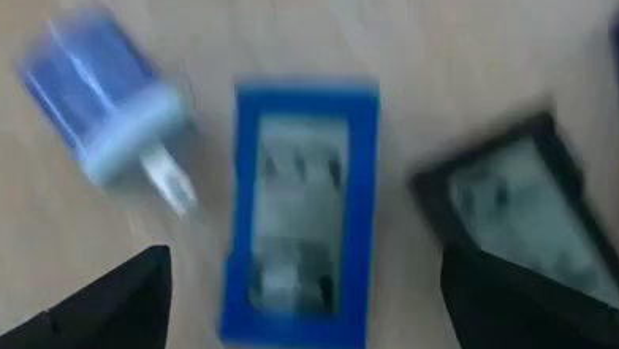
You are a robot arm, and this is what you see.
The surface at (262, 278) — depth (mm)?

135 mm

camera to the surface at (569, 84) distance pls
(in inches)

6.1 in

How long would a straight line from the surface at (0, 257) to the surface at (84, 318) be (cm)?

11.2 cm

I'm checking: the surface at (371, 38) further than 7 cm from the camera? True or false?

True

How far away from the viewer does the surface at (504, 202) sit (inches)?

5.5 in

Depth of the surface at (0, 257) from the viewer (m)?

0.158 m

